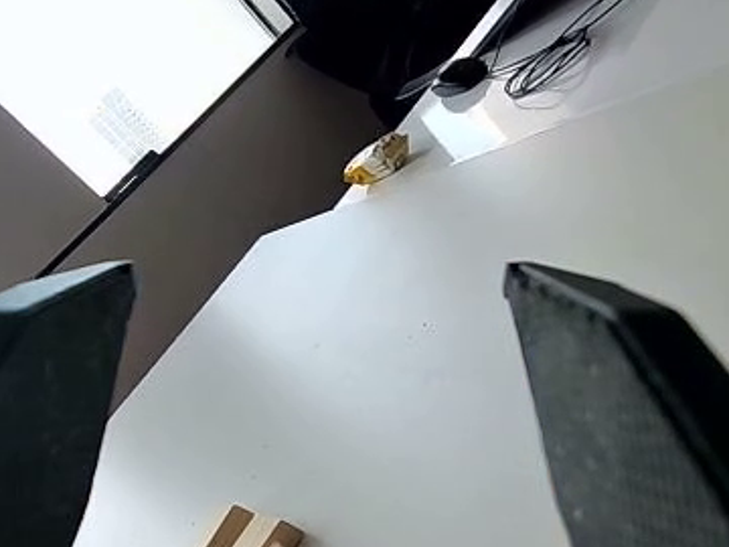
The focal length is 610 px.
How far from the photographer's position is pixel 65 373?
3.12 inches

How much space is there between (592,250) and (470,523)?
19.3 cm

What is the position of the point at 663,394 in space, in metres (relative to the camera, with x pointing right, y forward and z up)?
(0.030, 0.065, -0.012)

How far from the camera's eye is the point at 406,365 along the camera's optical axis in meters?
0.47

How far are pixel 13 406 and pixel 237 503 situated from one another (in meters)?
0.46

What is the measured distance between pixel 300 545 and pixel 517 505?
6.34 inches

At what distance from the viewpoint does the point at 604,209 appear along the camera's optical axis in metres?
0.43

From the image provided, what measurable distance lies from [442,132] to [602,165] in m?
0.36

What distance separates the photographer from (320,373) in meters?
0.55

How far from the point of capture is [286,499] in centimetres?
44.9

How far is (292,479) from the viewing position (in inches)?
18.28

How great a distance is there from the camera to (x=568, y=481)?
0.09 meters

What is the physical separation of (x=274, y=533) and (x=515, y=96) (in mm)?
548

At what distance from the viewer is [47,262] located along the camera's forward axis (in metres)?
1.44

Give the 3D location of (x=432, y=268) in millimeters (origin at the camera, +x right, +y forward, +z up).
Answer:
(59, 549, 5)

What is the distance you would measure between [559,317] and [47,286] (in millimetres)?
71

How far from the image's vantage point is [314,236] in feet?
2.86

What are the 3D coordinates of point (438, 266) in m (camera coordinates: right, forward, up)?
(0.064, 0.543, 0.007)
